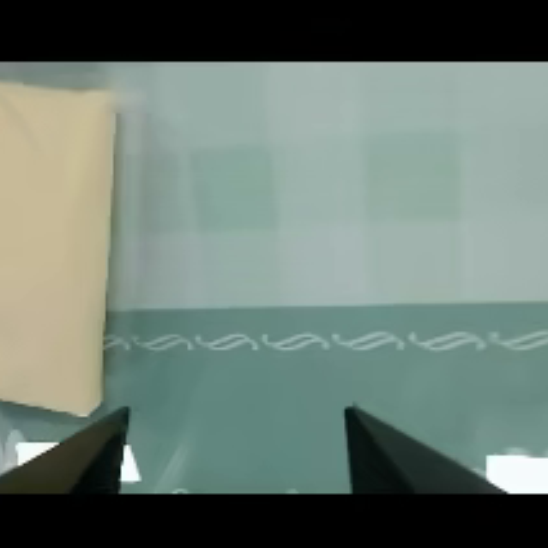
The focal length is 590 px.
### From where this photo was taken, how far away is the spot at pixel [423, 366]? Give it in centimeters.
28.3cm

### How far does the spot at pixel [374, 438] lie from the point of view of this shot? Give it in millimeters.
168mm

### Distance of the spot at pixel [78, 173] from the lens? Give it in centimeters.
27.6cm

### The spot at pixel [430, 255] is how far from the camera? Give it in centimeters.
27.3cm

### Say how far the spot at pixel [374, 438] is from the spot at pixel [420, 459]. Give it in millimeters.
18mm

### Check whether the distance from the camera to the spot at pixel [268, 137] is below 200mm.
No

